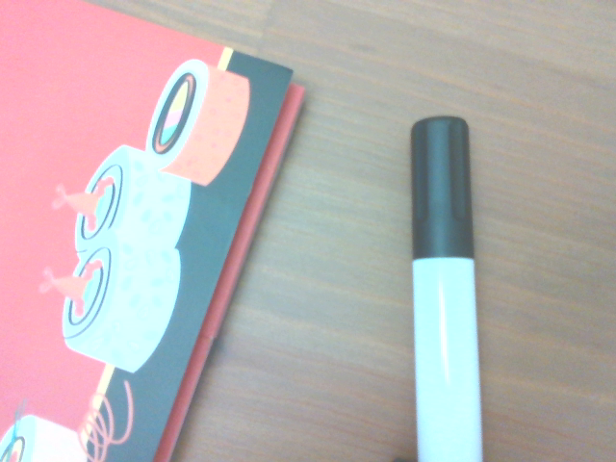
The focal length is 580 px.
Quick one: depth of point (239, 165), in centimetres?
14.0 centimeters

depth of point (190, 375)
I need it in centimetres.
14.0 centimeters

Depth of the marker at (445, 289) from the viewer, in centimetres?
13.1 centimeters

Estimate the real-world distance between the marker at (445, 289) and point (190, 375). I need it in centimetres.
6.3 centimeters

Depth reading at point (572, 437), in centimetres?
14.8 centimeters

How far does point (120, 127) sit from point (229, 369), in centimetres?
6.6 centimeters

